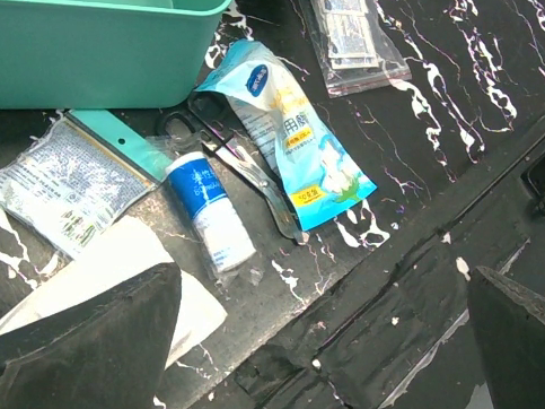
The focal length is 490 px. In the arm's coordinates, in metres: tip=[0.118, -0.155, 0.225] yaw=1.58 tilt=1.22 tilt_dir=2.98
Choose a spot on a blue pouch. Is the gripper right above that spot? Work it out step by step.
Blue pouch: pixel (326, 183)
Where the gripper would land: (191, 325)
Error right in the picture ≈ 0.091 m
Error up in the picture ≈ 0.112 m
Picture right, in the arm's axes = (cos(yaw), sin(yaw)) = (cos(1.58), sin(1.58)) = (-0.009, 1.000)
Picture up, in the arm's axes = (-sin(yaw), cos(yaw)) = (-1.000, -0.009)
Move = error right × picture right + error up × picture up = 0.091 × (-0.009, 1.000) + 0.112 × (-1.000, -0.009) = (-0.113, 0.090) m
New position = tip + move = (0.118, -0.155) + (-0.113, 0.090) = (0.005, -0.065) m
Length of the move = √((-0.113)² + 0.090²) = 0.144 m
Lined up (within 0.02 m)? 0.144 ≥ 0.02, so no
